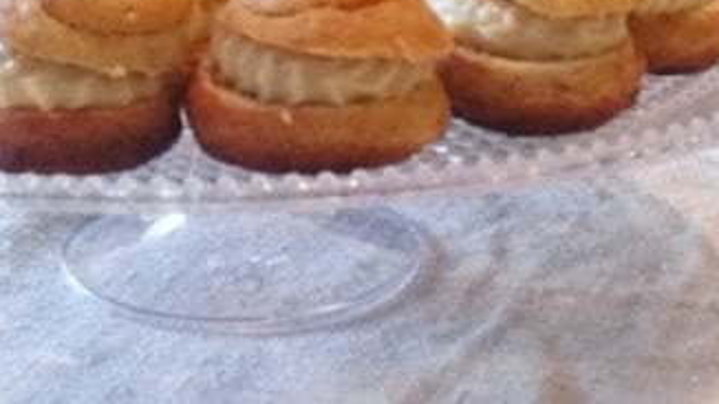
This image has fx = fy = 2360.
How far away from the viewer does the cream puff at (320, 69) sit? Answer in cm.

roughly 64.2 centimetres

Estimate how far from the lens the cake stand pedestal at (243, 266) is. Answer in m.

roughly 0.716 metres

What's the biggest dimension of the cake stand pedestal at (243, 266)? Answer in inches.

roughly 4.3 inches

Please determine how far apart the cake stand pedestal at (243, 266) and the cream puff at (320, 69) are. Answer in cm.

roughly 9.9 centimetres

